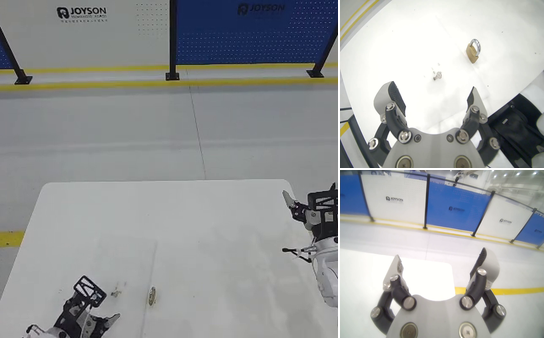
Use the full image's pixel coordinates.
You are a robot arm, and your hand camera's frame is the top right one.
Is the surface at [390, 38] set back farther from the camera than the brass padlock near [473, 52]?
Yes

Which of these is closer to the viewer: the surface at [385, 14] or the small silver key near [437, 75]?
The nearer one is the small silver key near [437, 75].

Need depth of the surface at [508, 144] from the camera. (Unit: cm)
Approximately 43.5 centimetres.

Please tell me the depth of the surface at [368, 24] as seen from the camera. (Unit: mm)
It's about 310 millimetres away.

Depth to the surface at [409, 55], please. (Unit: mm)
Approximately 252 millimetres.

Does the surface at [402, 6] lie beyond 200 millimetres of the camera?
Yes

